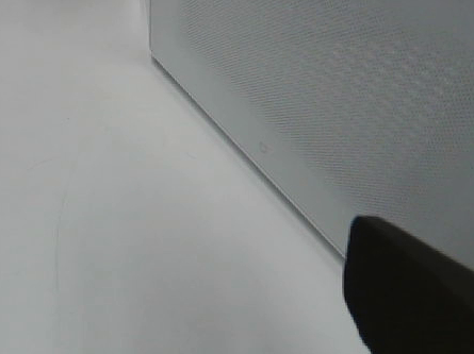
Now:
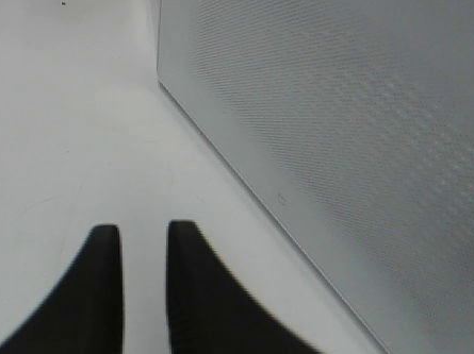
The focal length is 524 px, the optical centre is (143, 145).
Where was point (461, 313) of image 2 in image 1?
[418, 219]
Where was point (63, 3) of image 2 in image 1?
out of view
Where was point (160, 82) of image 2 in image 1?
[153, 57]
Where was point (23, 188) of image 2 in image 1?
[28, 150]
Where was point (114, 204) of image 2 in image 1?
[111, 162]
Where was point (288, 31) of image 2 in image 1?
out of view
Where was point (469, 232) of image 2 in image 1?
[417, 138]
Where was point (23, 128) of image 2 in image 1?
[27, 99]
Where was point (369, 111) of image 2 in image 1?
[330, 44]
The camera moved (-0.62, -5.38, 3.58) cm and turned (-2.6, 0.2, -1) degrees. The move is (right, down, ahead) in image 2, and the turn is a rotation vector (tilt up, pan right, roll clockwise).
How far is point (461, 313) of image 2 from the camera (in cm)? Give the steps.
Match in image 1: (418, 219)
Lens distortion: small
With the camera's turn undone = (418, 219) rotated by (2.6, -0.2, 1) degrees = (413, 200)
Shift in y = 200 − 313 = -113 px
Pixels from centre = 200 − 145 = 55 px
Depth = (focal length × move down − pixels from centre × move ahead) / shift = (524 × (-5.38) − 55 × 3.58) / (-113) = (-2819.12 − 196.9) / (-113) = -3016.02 / (-113) = 26.7 cm
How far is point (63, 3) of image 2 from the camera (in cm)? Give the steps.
Match in image 1: out of view, so can't triangulate
Depth ≈ 58.5 cm
